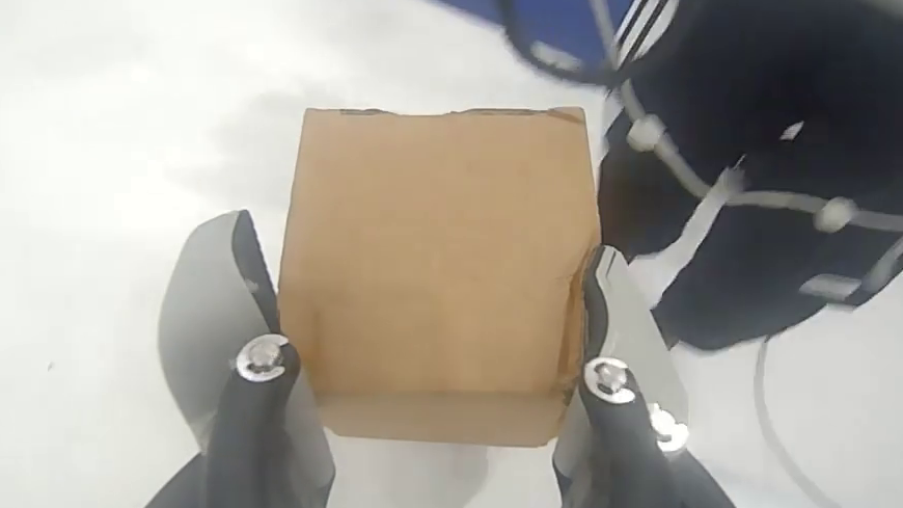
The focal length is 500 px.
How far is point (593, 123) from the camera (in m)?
0.440
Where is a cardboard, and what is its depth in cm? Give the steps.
Pixel: (437, 242)
Edges: (280, 276), (581, 276)
Size in the image = 581 − 280 = 301 px
Real size ≈ 7.4 cm
Distance from the camera = focal length × real size / size in the image = 500 × 7.4 / 301 = 12.3 cm
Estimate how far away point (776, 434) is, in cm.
116.2
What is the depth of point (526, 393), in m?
0.113
